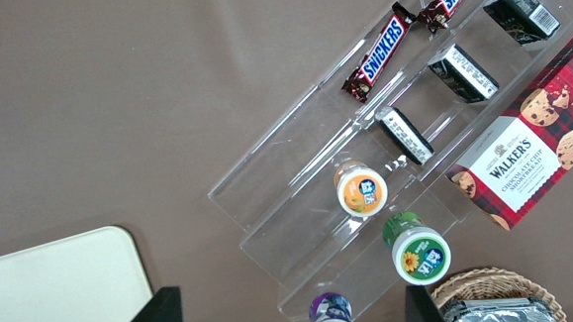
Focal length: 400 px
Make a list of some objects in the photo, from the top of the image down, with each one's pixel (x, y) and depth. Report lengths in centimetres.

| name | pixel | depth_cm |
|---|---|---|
| small black box | [465, 77] | 42.9 |
| wrapped chocolate bar | [358, 84] | 51.9 |
| white jar green lid | [421, 256] | 37.5 |

